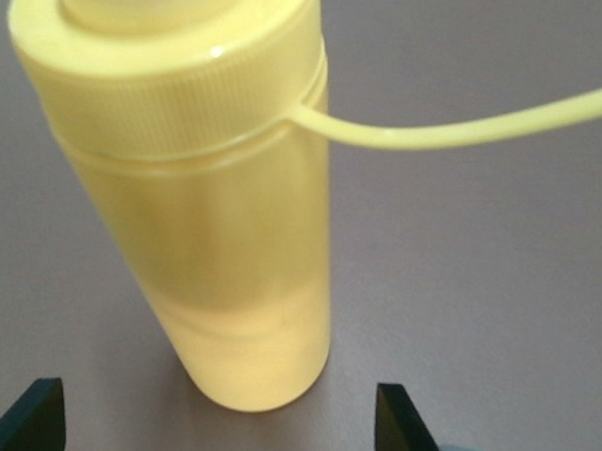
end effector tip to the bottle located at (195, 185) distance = 3.4 in
